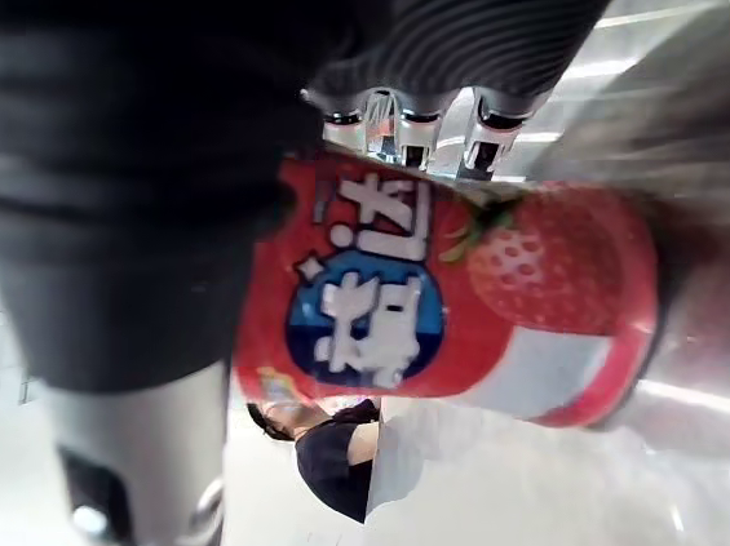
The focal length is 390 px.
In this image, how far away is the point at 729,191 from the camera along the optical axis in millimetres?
96

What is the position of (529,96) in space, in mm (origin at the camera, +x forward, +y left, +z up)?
(96, -39, 42)

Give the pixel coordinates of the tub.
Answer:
(459,296)

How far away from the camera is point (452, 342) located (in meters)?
0.09

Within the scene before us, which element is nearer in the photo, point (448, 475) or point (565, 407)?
point (565, 407)

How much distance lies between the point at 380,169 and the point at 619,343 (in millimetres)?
69

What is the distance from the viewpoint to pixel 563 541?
0.436ft

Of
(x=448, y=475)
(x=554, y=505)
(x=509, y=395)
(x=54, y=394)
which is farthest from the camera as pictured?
(x=448, y=475)

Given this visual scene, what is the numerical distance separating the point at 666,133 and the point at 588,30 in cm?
6.1

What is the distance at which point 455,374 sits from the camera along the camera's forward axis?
0.09 m

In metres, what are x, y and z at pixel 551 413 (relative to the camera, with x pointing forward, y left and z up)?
(0.102, -0.047, -0.036)

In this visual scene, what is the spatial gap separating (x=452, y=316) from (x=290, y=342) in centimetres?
3.8

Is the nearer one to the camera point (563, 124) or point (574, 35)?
point (574, 35)

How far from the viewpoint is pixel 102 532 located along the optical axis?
6.2cm

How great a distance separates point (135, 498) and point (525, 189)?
104 millimetres

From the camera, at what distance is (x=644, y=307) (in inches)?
3.72

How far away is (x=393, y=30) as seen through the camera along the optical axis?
7.0 cm

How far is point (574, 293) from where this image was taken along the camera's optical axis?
0.09m
